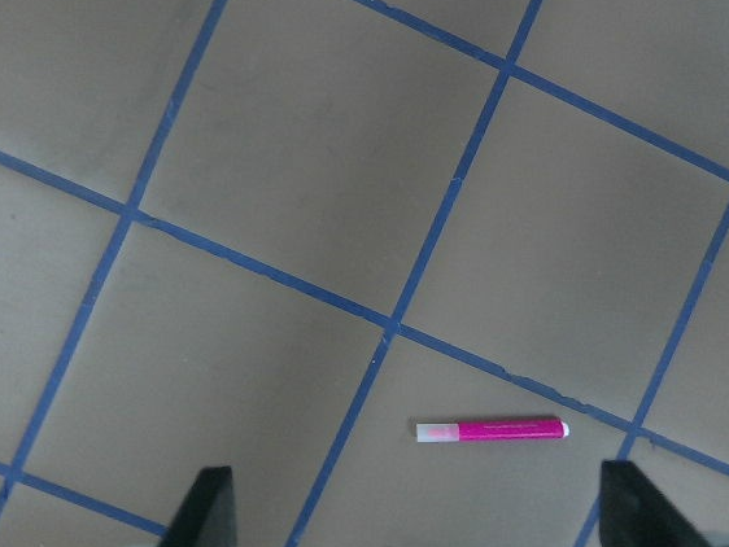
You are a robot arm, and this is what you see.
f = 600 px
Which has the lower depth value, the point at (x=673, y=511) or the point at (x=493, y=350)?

The point at (x=673, y=511) and the point at (x=493, y=350) differ in depth, and the closer of them is the point at (x=673, y=511).

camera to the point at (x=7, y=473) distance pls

Measured from the camera, the point at (x=7, y=473) is 50.6 centimetres away.

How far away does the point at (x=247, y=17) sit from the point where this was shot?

The point at (x=247, y=17) lies at roughly 48.8 centimetres from the camera.

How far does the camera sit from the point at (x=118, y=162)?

In this image, the depth of the point at (x=118, y=162) is roughly 49.1 centimetres.

